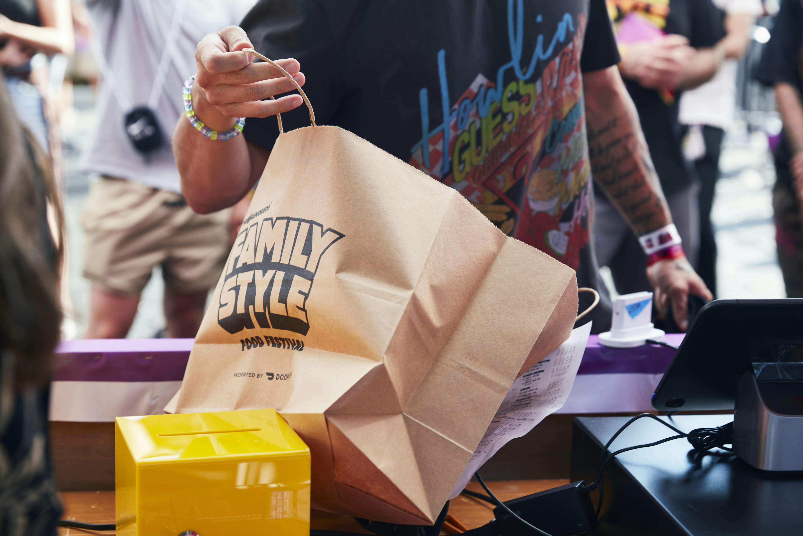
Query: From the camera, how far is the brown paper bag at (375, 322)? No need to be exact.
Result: I'd say 115 cm.
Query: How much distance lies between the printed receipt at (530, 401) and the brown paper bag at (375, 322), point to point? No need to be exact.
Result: approx 25 cm
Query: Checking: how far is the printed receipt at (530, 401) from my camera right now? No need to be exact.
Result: Around 130 cm.
